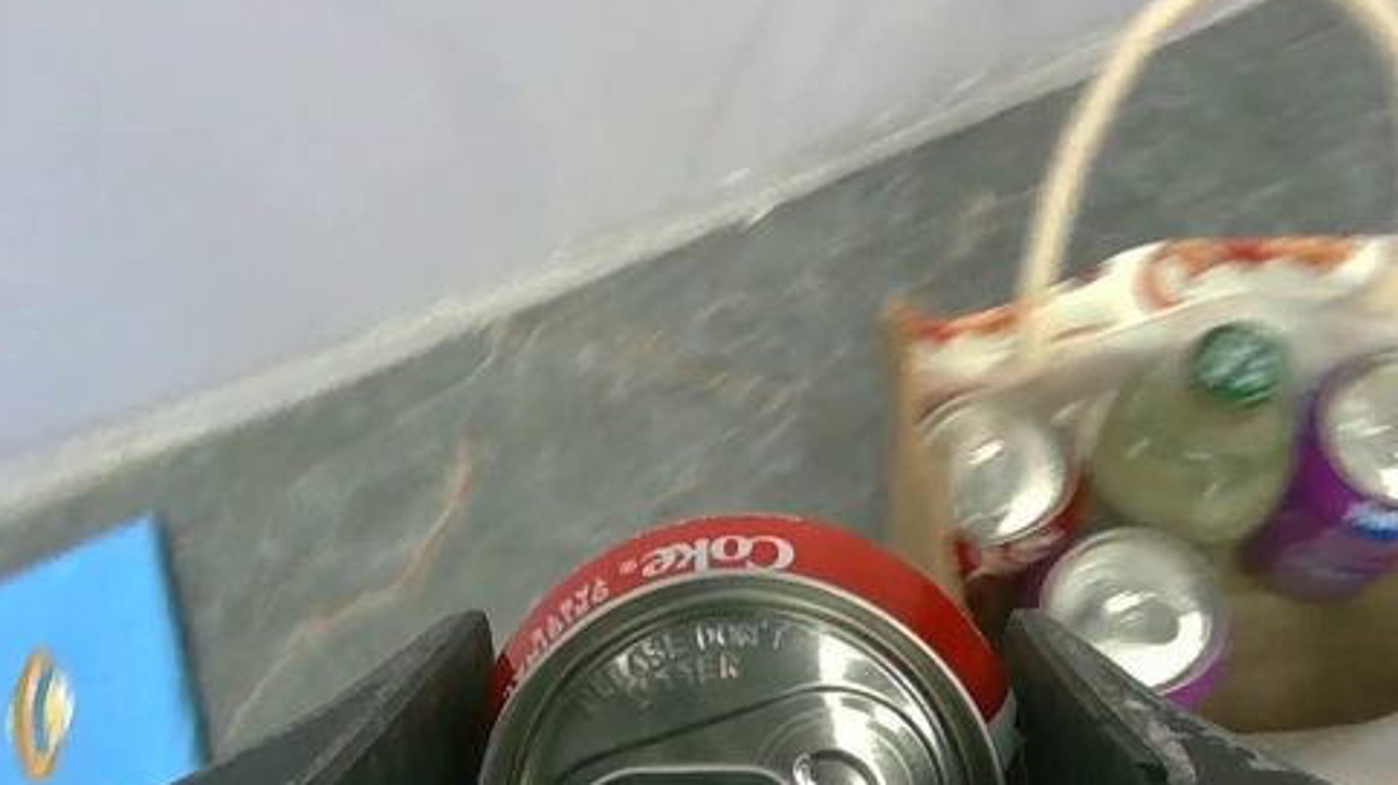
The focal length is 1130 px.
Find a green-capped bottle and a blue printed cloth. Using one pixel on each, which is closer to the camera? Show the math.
Green-capped bottle: at (1191, 456), depth ≈ 35.2 cm
Blue printed cloth: at (33, 708), depth ≈ 51.8 cm
Comparison: 35.2 < 51.8
Closer to the camera: green-capped bottle
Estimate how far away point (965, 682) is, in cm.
11.6
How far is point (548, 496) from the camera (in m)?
0.527
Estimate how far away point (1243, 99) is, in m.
0.541
